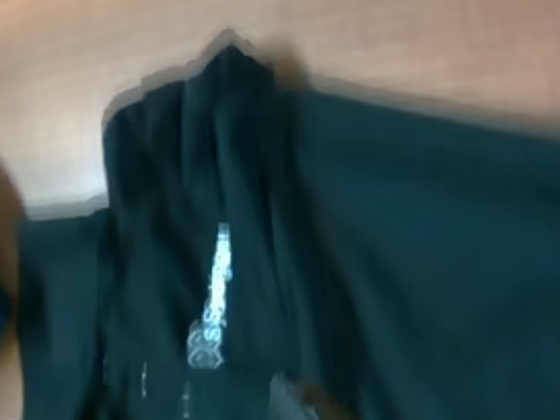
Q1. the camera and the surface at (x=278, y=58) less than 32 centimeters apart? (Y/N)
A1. N

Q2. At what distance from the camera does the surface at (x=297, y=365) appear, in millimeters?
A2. 400 millimeters

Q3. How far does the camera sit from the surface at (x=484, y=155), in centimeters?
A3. 37.9 centimeters

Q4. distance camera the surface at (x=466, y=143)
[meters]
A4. 0.385 meters

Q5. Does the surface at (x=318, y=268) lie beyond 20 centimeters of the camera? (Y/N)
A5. Y

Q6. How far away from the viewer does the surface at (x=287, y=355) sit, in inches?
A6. 16.0 inches

